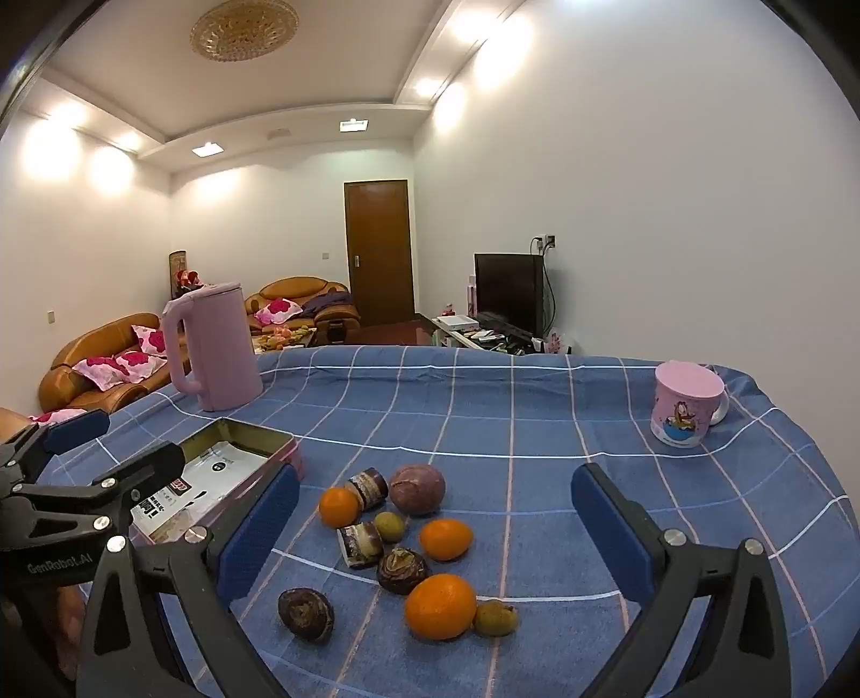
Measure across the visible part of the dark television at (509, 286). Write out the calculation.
True size ~ 42.1 cm
Opposite edges: (509, 253), (509, 323)
Size in the image = 323 - 253 = 70 px
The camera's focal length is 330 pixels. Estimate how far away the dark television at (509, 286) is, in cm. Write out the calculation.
Distance = focal length * true size / size in the image = 330 * 42.1 / 70 = 198.5 cm
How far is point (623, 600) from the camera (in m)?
0.163
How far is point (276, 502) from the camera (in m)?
0.085
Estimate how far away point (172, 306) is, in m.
0.400
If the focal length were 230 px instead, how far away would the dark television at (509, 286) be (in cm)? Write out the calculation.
Distance = focal length * true size / size in the image = 230 * 42.1 / 70 = 138.3 cm
